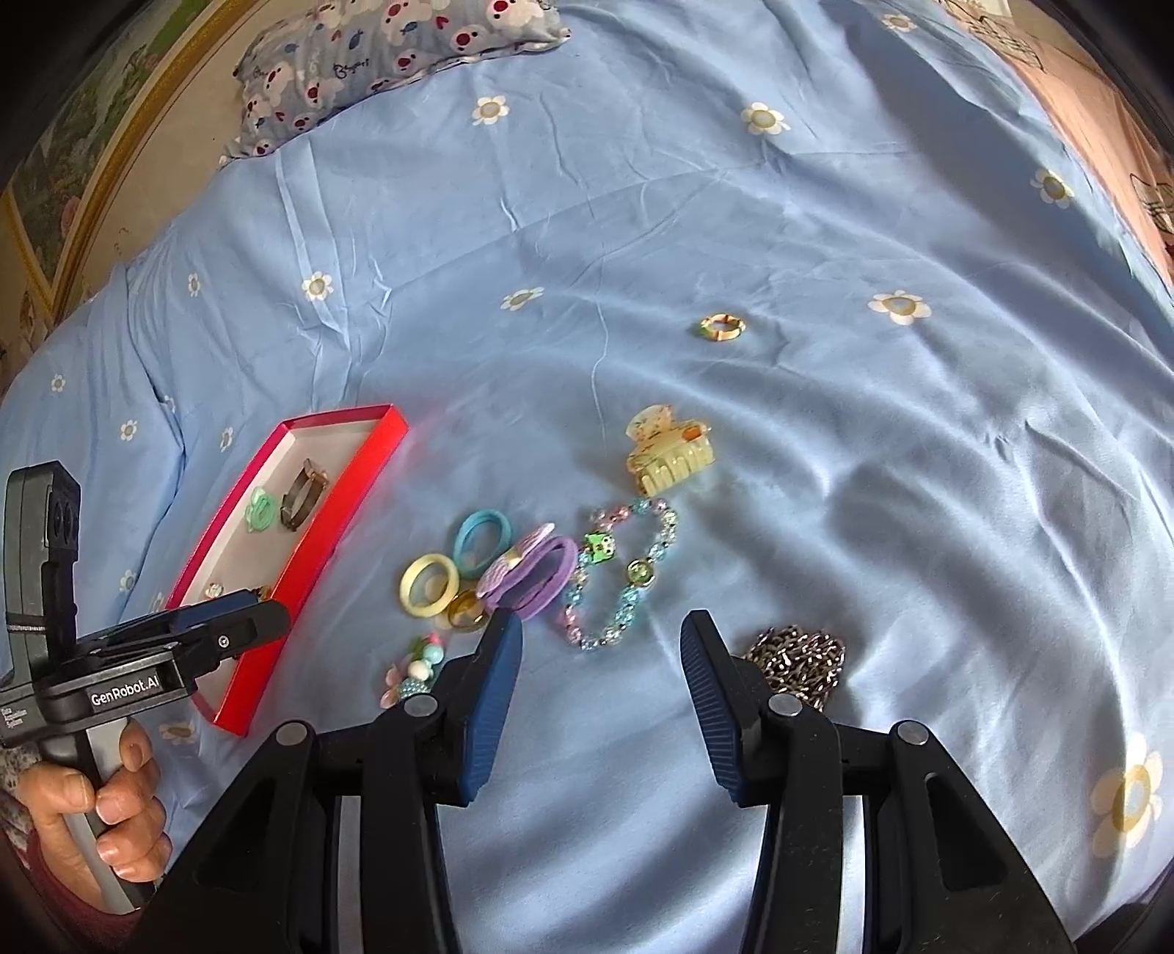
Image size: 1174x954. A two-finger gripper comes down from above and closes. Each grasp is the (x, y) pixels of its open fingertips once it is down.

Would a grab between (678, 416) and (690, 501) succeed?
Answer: Yes

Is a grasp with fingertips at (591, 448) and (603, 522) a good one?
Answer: No

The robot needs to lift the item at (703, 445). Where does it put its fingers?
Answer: [[660, 519], [678, 412]]

